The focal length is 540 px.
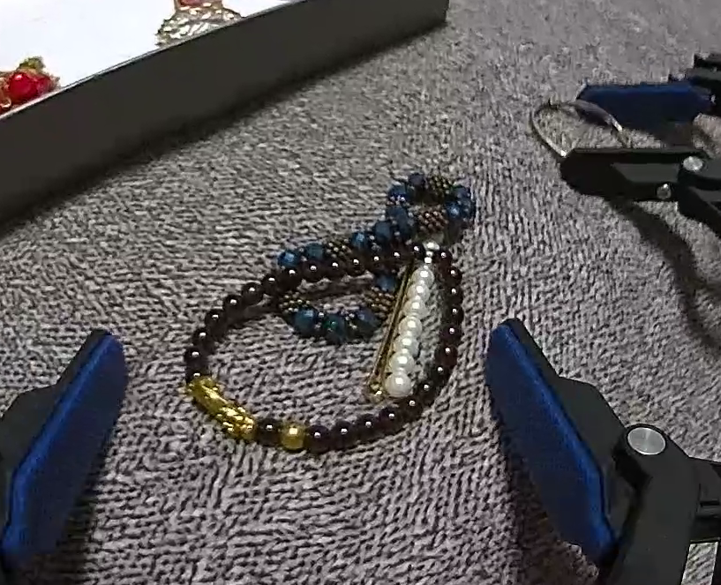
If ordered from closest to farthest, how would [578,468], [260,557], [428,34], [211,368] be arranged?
[578,468] < [260,557] < [211,368] < [428,34]

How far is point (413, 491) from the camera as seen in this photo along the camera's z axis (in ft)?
0.361

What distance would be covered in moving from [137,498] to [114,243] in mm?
72

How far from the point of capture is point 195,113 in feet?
0.545

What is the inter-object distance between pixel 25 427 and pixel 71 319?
0.054 meters

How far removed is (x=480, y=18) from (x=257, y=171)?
6.40 inches

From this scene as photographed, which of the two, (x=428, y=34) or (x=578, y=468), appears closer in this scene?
(x=578, y=468)

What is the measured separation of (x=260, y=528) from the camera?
0.101 meters

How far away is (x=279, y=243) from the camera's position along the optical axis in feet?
0.486

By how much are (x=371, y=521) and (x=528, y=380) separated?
4.2cm

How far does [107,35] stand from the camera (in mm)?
202

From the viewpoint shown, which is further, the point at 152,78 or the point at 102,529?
the point at 152,78

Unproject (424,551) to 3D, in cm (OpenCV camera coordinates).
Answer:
(1.4, 5.3, 10.2)

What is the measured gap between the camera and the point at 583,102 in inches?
8.21

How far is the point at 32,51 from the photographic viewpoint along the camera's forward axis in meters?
0.191

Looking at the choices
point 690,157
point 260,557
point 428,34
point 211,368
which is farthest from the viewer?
point 428,34

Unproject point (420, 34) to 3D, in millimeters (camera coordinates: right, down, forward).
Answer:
(29, -116, 228)

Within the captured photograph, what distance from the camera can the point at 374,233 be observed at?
0.149 m

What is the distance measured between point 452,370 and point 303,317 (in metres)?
0.039

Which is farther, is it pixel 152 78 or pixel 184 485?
pixel 152 78

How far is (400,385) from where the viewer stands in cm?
12.5

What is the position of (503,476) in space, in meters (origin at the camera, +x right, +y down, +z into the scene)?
(0.032, 0.042, 0.114)

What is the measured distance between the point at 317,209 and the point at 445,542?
0.322 feet
